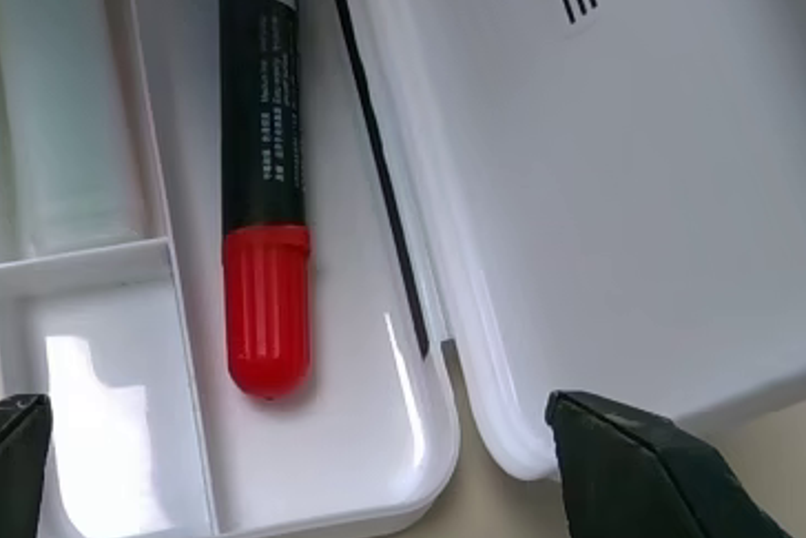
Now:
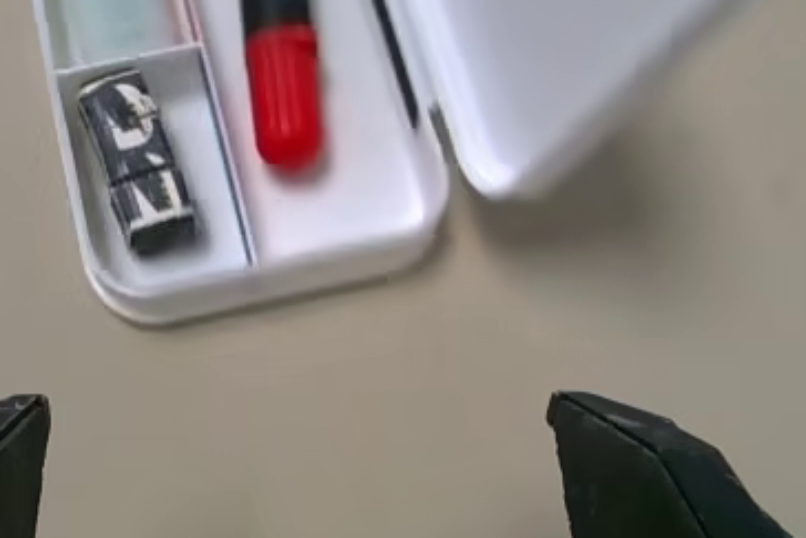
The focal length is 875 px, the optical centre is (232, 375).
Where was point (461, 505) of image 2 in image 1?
out of view
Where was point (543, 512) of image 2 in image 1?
out of view
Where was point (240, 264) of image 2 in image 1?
[202, 528]
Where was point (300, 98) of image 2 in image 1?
[285, 318]
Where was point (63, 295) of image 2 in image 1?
out of view
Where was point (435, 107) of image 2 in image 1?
[449, 343]
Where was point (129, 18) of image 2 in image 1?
[89, 195]
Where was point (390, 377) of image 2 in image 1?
out of view
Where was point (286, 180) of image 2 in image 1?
[265, 414]
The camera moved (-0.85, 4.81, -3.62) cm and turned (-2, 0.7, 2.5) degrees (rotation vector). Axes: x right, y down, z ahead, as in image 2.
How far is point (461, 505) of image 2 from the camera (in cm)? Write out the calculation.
Same point in image 1: out of view, so can't triangulate
Depth ~ 18.8 cm
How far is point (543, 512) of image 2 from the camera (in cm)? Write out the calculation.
Same point in image 1: out of view, so can't triangulate
Depth ~ 18.8 cm
